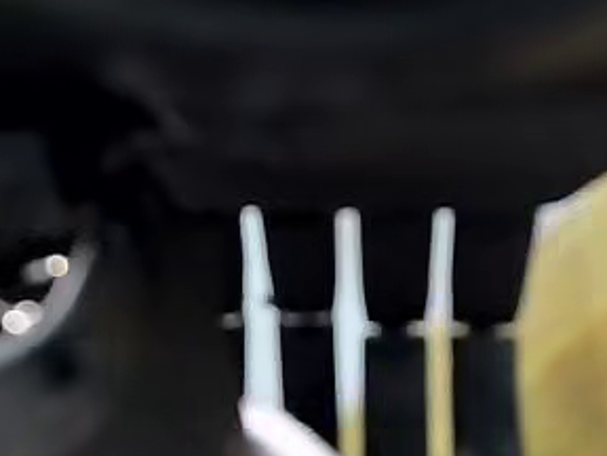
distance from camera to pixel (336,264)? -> 12.3 centimeters
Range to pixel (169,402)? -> 6.4 centimeters
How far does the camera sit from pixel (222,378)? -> 7.2 centimeters
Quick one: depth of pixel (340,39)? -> 4.7 centimeters
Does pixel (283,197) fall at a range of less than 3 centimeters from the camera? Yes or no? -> No
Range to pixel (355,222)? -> 12.9 centimeters
